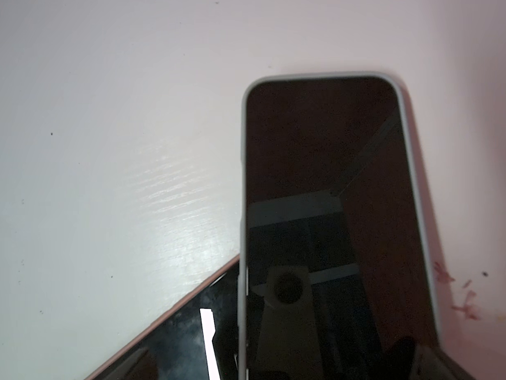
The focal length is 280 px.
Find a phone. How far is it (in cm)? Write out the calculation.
Location: (335, 303)
Edges: (241, 265), (428, 265)
Size in pixels = 428 − 241 = 187 px
Real size ≈ 8.1 cm
Distance = focal length × real size / size in pixels = 280 × 8.1 / 187 = 12.1 cm
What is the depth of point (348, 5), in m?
0.153
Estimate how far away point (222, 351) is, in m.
0.122
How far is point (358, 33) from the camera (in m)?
0.149
